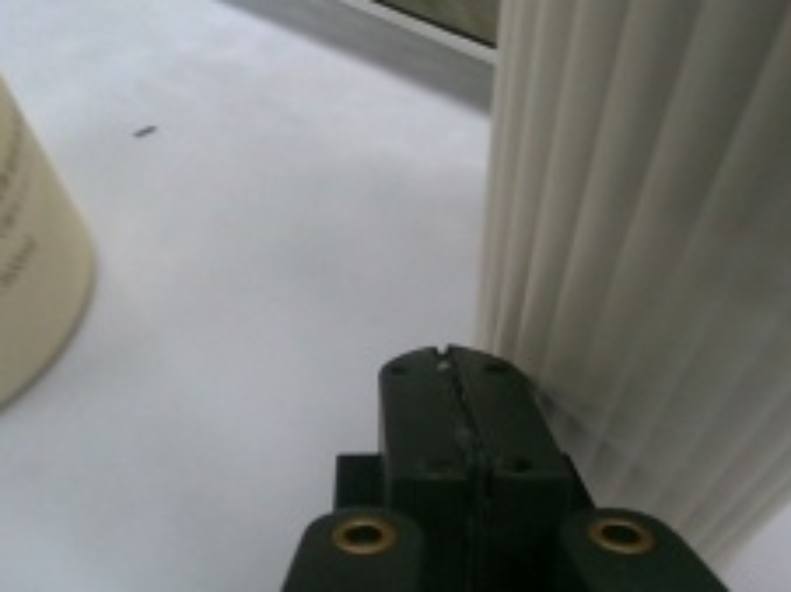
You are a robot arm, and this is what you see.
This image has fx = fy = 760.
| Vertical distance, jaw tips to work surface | 0.036 meters |
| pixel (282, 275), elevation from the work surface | 0.000 meters |
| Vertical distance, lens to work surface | 0.136 meters |
